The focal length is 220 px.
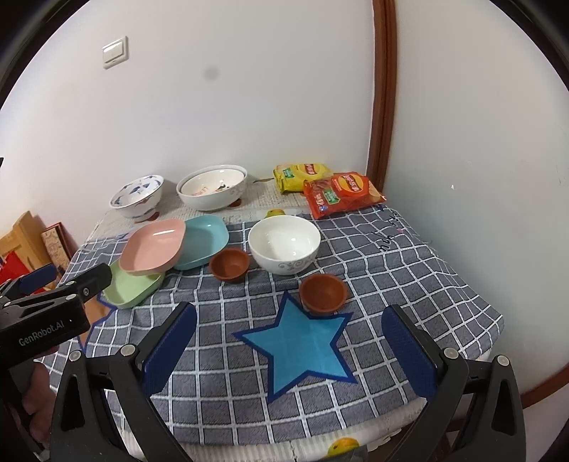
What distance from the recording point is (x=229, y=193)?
0.500 meters

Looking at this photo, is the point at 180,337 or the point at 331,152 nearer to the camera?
the point at 180,337

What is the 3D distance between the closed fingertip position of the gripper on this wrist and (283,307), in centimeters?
21.3

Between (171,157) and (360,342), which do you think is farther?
(171,157)

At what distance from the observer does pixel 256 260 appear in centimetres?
35.5

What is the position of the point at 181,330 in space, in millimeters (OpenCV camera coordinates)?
(-51, 42, 90)

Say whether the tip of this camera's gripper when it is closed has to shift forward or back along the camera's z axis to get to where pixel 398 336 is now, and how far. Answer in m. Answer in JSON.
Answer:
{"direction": "back", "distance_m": 0.041}

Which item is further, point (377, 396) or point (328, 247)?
point (328, 247)

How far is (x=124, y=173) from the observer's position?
0.542 m

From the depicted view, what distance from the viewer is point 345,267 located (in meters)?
0.371

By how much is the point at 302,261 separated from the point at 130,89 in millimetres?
684

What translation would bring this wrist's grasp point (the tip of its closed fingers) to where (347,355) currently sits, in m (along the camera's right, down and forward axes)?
(0.079, 0.118, 0.135)

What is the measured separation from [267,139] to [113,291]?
0.577 meters

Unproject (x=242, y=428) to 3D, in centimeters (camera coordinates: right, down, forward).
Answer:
(-5.7, 22.6, 19.0)

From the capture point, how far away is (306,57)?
46.8 cm

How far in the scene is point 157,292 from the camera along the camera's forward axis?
331mm

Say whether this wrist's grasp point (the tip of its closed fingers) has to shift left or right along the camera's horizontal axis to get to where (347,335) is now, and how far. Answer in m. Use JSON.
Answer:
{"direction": "right", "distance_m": 0.083}

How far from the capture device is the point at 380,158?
680mm

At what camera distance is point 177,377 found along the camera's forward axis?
0.764 feet

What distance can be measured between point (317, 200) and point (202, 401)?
1.471 feet

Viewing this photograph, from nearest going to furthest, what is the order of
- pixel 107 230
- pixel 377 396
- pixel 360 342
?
1. pixel 377 396
2. pixel 360 342
3. pixel 107 230

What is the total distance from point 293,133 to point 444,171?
45.3 cm

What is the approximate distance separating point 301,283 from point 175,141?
1.814 feet

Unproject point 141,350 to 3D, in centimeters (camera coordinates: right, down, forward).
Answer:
(-5.9, 4.3, 6.4)

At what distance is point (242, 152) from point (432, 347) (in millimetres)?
668

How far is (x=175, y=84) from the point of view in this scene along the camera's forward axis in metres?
0.436

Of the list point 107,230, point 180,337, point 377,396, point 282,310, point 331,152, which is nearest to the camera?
point 180,337
